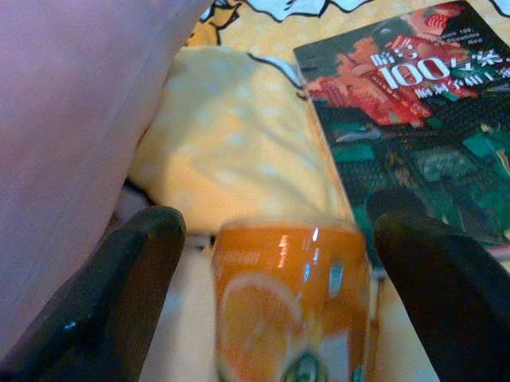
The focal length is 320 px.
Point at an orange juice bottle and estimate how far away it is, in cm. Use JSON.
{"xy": [292, 302], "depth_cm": 9.6}
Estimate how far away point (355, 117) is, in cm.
21.2
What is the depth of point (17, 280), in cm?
9.5
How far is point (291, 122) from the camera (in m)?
0.21
